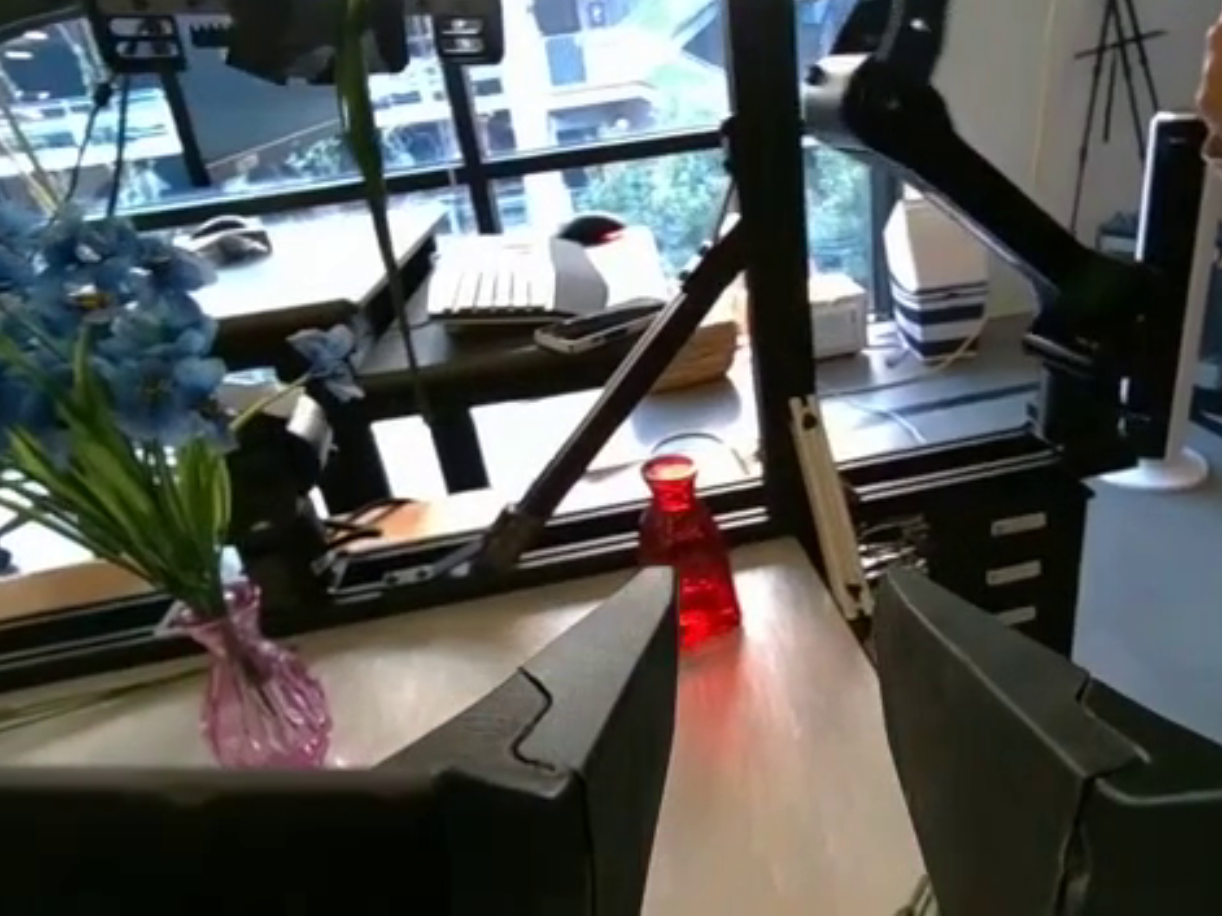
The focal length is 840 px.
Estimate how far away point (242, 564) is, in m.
0.559
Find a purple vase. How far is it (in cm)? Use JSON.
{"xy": [260, 704], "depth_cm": 42.4}
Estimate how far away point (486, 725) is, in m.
0.065
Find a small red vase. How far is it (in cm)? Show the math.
Pixel: (701, 561)
Opposite edges: (648, 460), (716, 640)
Size in the image = √((716 − 648)² + (640 − 460)²) = 192 px
Actual size ≈ 12.2 cm
Depth = focal length × actual size ÷ size in the image = 840 × 12.2 ÷ 192 = 53.4 cm
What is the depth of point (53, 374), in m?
0.306
